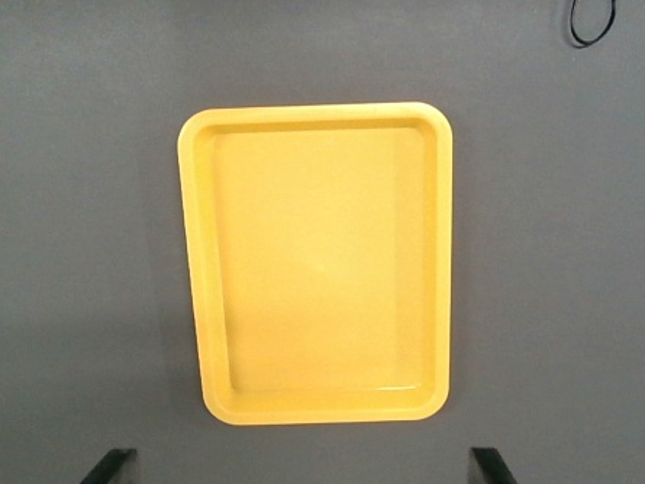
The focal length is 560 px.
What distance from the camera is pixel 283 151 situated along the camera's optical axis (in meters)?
0.573

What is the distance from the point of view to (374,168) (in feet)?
1.883

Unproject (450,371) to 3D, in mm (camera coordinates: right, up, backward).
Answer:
(142, -145, -616)

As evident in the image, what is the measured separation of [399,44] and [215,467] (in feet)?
1.663

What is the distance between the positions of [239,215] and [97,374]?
0.247 meters

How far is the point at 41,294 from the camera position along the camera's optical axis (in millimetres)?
610

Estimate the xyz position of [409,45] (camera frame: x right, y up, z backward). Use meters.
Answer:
(0.084, 0.190, -0.551)

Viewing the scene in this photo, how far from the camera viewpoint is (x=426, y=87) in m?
0.558

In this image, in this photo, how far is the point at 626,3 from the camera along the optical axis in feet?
1.767

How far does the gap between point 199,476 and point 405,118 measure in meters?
0.466

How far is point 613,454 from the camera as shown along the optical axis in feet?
2.070

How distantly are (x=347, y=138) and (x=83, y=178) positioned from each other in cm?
27.5

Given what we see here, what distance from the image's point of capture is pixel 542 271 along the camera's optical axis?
59.1cm

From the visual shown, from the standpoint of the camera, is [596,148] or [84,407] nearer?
[596,148]

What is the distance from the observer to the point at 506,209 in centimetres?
57.9

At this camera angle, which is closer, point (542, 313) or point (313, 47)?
point (313, 47)

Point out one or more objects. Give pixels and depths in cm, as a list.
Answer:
- yellow tray [319,263]: 59.4 cm
